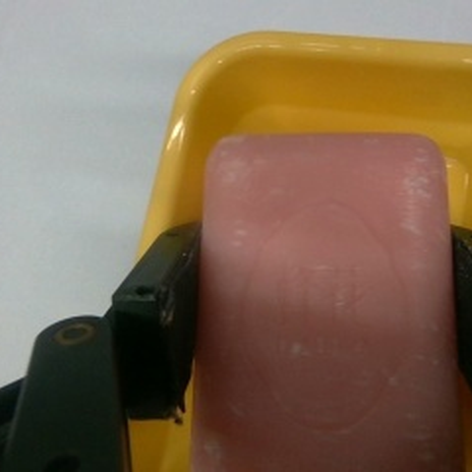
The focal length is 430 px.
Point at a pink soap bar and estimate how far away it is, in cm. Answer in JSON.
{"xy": [325, 390], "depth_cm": 7.1}
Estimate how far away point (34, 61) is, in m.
0.160
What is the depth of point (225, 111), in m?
0.114
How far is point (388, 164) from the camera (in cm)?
7.7
